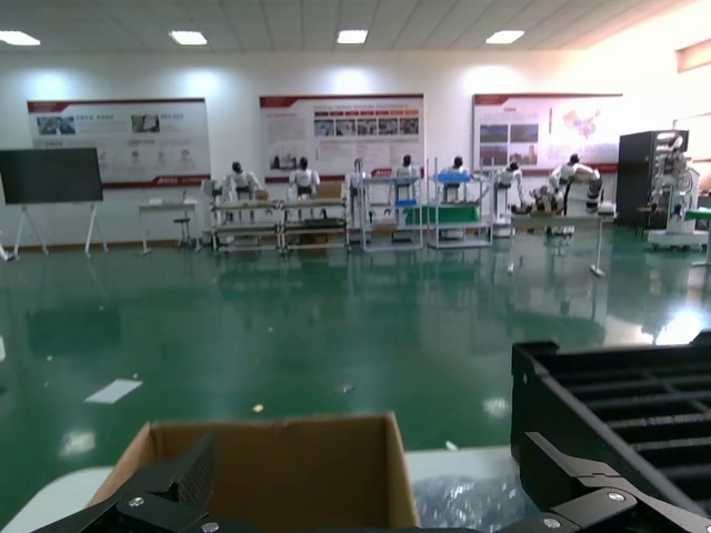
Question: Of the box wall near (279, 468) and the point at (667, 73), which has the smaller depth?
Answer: The box wall near (279, 468)

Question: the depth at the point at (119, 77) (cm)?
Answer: ~720.4 centimeters

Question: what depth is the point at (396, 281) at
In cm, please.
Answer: ~483.7 centimeters

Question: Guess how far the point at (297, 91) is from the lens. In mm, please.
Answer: ~7509 millimeters

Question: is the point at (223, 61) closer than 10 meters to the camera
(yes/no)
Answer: Yes

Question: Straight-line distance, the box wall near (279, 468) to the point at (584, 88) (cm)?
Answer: ~904.6 centimeters

